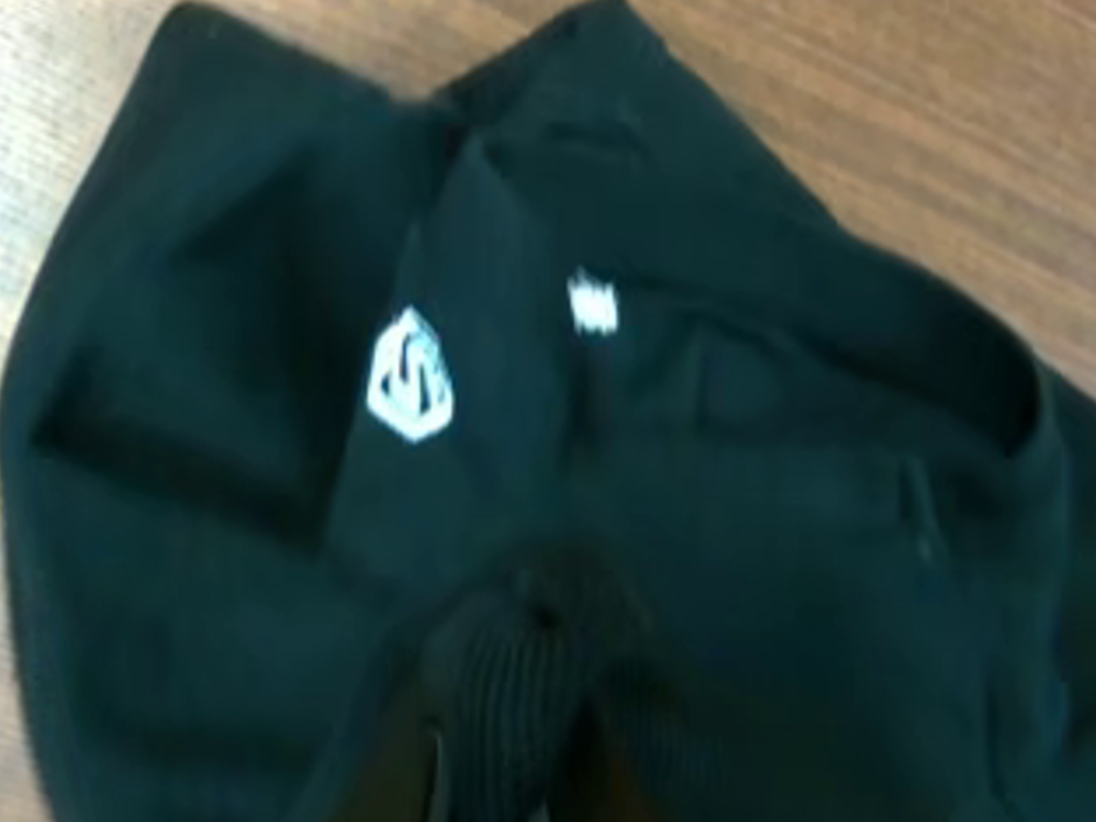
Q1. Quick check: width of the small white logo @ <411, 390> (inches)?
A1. 0.8 inches

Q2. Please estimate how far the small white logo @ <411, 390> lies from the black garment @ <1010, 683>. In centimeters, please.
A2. 14.0 centimeters

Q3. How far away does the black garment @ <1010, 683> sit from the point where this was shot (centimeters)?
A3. 23.6 centimeters

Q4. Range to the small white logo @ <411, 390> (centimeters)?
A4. 21.2 centimeters

